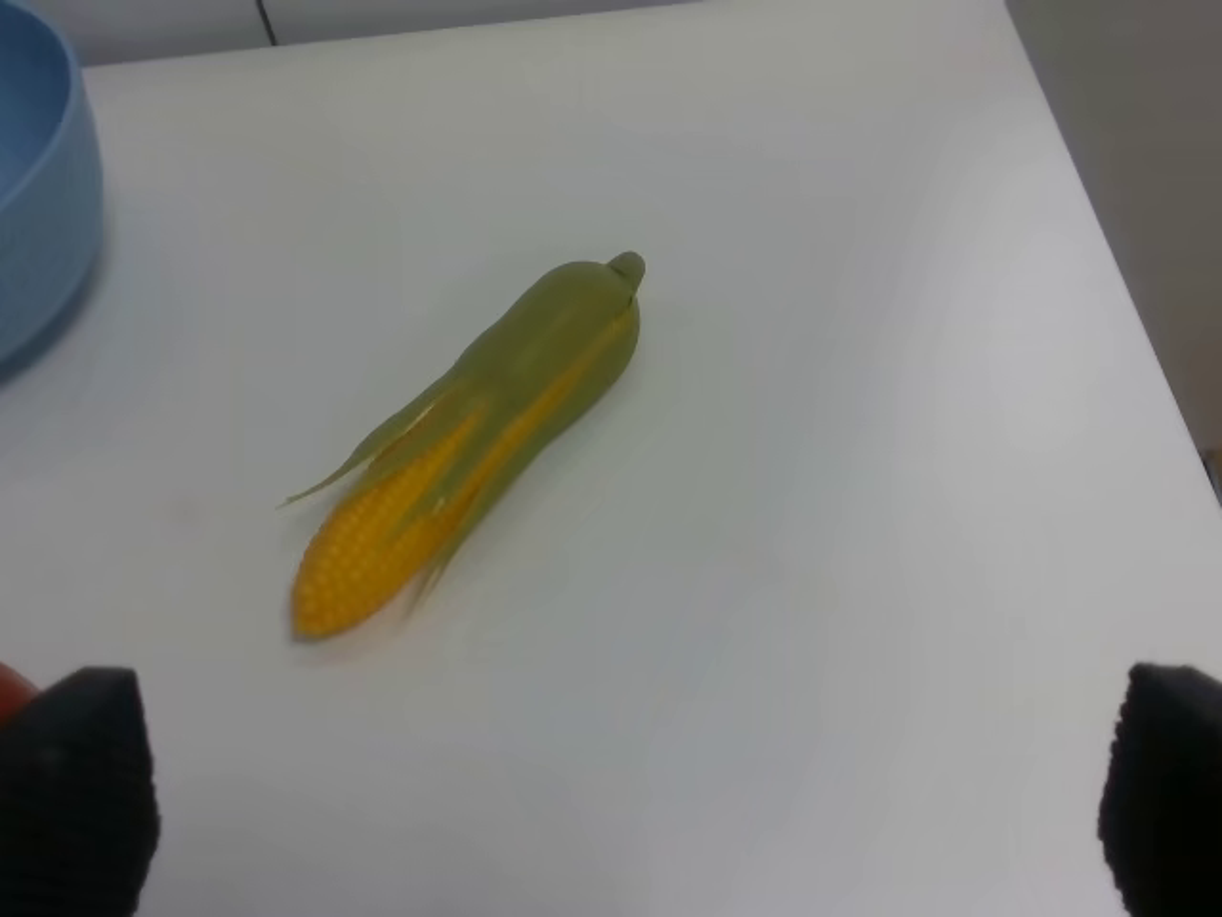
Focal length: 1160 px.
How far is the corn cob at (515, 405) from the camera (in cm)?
43.5
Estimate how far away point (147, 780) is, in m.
0.118
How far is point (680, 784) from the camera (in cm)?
36.9
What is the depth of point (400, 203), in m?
0.555
